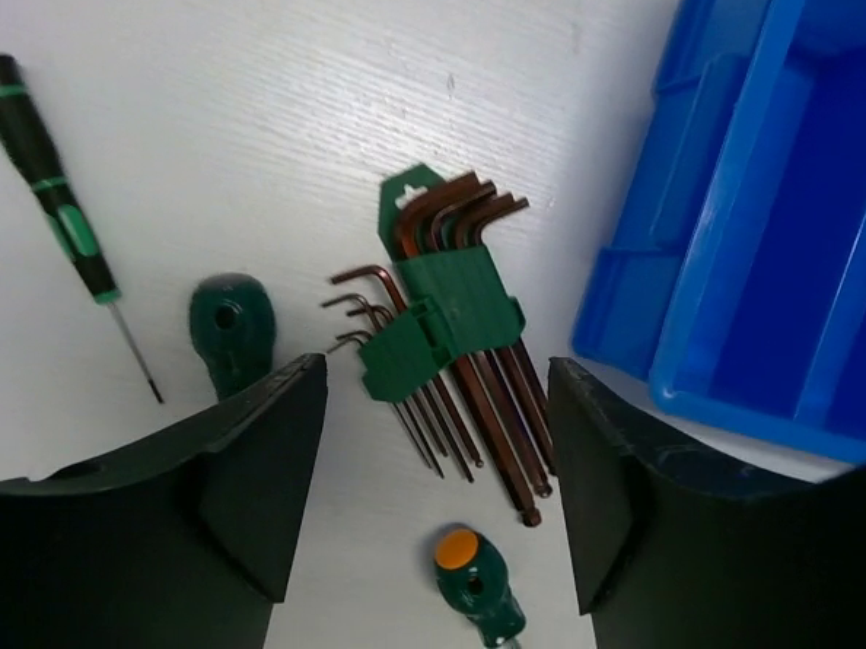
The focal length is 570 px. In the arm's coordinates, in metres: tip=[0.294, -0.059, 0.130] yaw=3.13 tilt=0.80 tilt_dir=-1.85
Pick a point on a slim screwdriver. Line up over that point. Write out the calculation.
Slim screwdriver: at (26, 142)
Spot straight below the gripper: (379, 312)
Offset right in the image ≈ -0.134 m
Offset up in the image ≈ 0.070 m
Image right, in the arm's axes = (cos(yaw), sin(yaw)) = (cos(3.13), sin(3.13)) = (-1.000, 0.012)
Image up, in the arm's axes = (-sin(yaw), cos(yaw)) = (-0.012, -1.000)
Move = offset right × image right + offset up × image up = -0.134 × (-1.000, 0.012) + 0.070 × (-0.012, -1.000) = (0.133, -0.072) m
Target = tip + move = (0.294, -0.059) + (0.133, -0.072) = (0.427, -0.131) m
Length of the move = √(0.133² + (-0.072)²) = 0.151 m
Lined up to begin with (within 0.02 m)? 0.151 ≥ 0.02, so no
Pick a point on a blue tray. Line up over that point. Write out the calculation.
Blue tray: at (763, 280)
Spot straight below the gripper: (379, 312)
Offset right in the image ≈ 0.188 m
Offset up in the image ≈ 0.011 m
Image right, in the arm's axes = (cos(yaw), sin(yaw)) = (cos(3.13), sin(3.13)) = (-1.000, 0.012)
Image up, in the arm's axes = (-sin(yaw), cos(yaw)) = (-0.012, -1.000)
Move = offset right × image right + offset up × image up = 0.188 × (-1.000, 0.012) + 0.011 × (-0.012, -1.000) = (-0.188, -0.009) m
Target = tip + move = (0.294, -0.059) + (-0.188, -0.009) = (0.106, -0.068) m
Length of the move = √((-0.188)² + (-0.009)²) = 0.188 m
Lined up to begin with (within 0.02 m)? 0.188 ≥ 0.02, so no
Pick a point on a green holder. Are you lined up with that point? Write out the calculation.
Green holder: at (461, 312)
Spot straight below the gripper: (379, 312)
Offset right in the image ≈ 0.036 m
Offset up in the image ≈ -0.002 m
Image right, in the arm's axes = (cos(yaw), sin(yaw)) = (cos(3.13), sin(3.13)) = (-1.000, 0.012)
Image up, in the arm's axes = (-sin(yaw), cos(yaw)) = (-0.012, -1.000)
Move = offset right × image right + offset up × image up = 0.036 × (-1.000, 0.012) + (-0.002) × (-0.012, -1.000) = (-0.036, 0.002) m
Target = tip + move = (0.294, -0.059) + (-0.036, 0.002) = (0.258, -0.057) m
Length of the move = √((-0.036)² + 0.002²) = 0.036 m
Lined up (within 0.02 m)? 0.036 ≥ 0.02, so no
